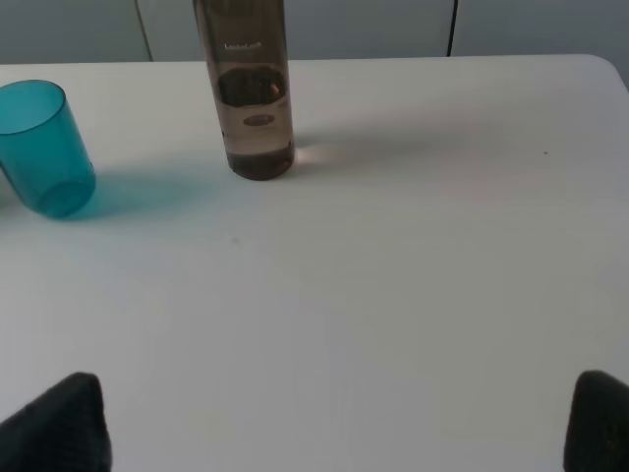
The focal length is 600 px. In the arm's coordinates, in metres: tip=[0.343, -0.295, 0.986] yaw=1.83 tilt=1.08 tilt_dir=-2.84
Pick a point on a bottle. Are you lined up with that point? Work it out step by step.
Bottle: pixel (245, 94)
Where the gripper would land, going straight down: below the image
Offset right in the image ~ -0.060 m
Offset up in the image ~ 0.327 m
Image right, in the arm's axes = (cos(yaw), sin(yaw)) = (cos(1.83), sin(1.83)) = (-0.256, 0.967)
Image up, in the arm's axes = (-sin(yaw), cos(yaw)) = (-0.967, -0.256)
Move = offset right * image right + offset up * image up = -0.060 * (-0.256, 0.967) + 0.327 * (-0.967, -0.256) = (-0.301, -0.142) m
New position = tip + move = (0.343, -0.295) + (-0.301, -0.142) = (0.042, -0.437) m
Length of the move = sqrt((-0.301)**2 + (-0.142)**2) = 0.333 m
Lined up (within 0.02 m)? 0.333 >= 0.02, so no
